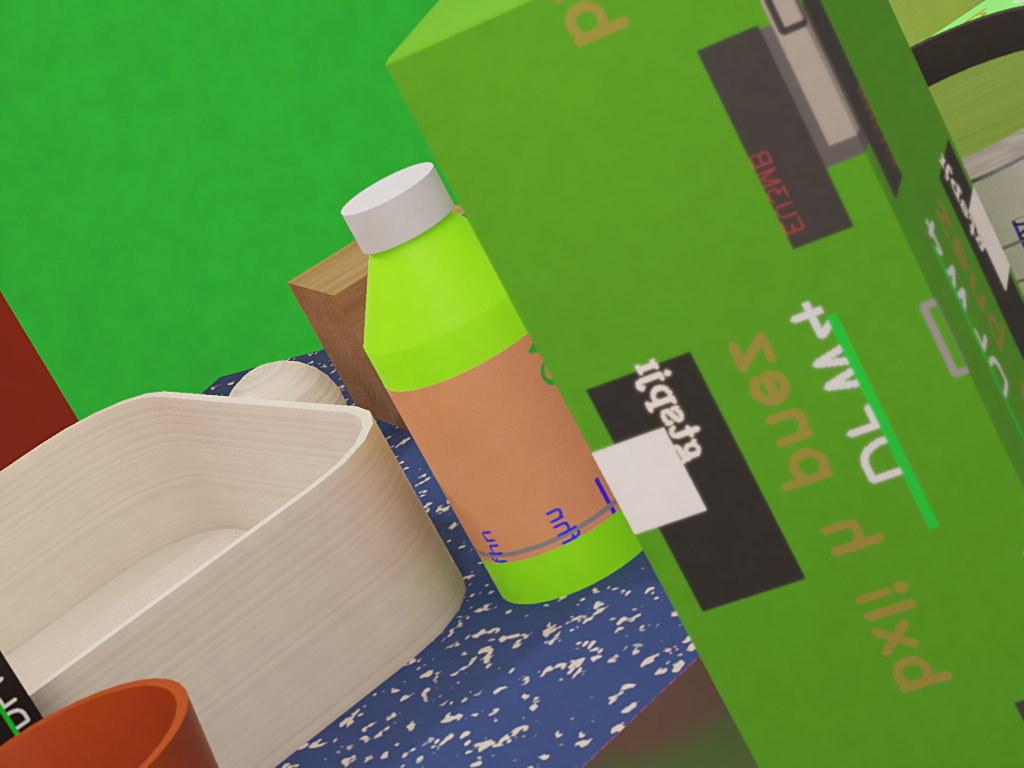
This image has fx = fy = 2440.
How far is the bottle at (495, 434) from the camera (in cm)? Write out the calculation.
Actual span ≈ 13.3 cm
Opposite edges: (365, 189), (578, 590)
Span in pixels = √((578 − 365)² + (590 − 189)²) = 454 px
Distance = focal length × actual span ÷ span in pixels = 2440 × 13.3 ÷ 454 = 71.5 cm
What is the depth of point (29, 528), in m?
0.91
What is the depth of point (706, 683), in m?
0.61
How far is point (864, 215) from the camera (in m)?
0.42
